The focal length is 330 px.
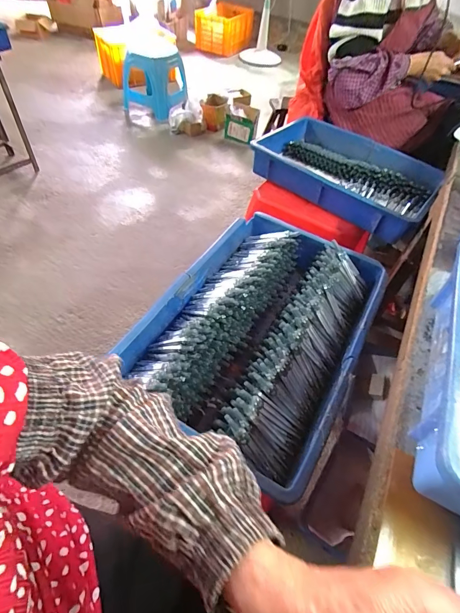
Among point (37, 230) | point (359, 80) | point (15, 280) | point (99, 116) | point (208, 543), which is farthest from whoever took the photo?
point (99, 116)

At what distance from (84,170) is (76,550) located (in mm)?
1786

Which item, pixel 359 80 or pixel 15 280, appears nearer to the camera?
pixel 359 80

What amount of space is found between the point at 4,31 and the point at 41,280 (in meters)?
0.919

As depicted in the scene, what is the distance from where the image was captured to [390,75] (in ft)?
3.055

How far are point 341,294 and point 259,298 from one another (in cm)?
13.6

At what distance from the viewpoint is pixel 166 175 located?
167.7 cm

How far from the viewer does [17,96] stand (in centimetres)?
195.9

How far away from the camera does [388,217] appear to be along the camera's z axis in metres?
0.706

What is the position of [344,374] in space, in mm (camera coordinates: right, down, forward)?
(155, 92, 452)

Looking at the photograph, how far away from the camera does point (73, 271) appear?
4.088 feet

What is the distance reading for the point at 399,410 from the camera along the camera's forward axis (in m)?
0.326

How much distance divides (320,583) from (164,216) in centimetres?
149.7

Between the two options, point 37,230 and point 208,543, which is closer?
point 208,543

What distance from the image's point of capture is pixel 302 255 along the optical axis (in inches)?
25.05

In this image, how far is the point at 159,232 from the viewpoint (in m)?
1.492

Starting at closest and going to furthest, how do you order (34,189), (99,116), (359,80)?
(359,80) < (34,189) < (99,116)

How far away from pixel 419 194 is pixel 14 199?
1.561 m

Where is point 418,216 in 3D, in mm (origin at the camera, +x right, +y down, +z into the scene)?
(396, -189, 712)

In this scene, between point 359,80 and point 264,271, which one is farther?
point 359,80

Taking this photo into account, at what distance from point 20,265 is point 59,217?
302 mm

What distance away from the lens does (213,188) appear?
1669 mm

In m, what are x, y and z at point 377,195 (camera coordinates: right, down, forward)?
(0.342, -0.256, 0.787)
